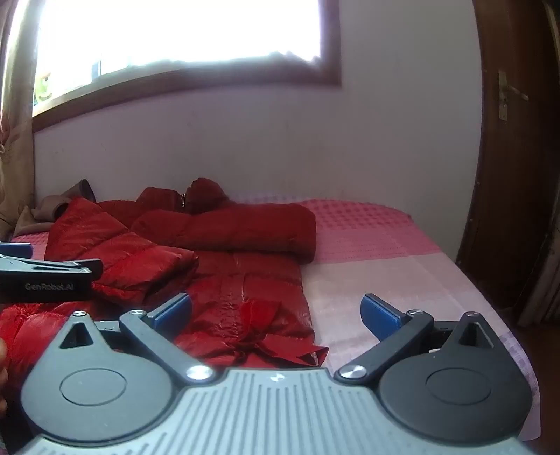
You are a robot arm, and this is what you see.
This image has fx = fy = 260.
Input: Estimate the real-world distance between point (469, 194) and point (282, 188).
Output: 0.563 m
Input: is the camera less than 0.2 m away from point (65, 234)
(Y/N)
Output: N
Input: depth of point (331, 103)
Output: 0.561 m
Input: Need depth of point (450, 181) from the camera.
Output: 0.621 m
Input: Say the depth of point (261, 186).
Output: 0.661 m
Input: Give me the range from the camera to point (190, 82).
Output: 0.545 m
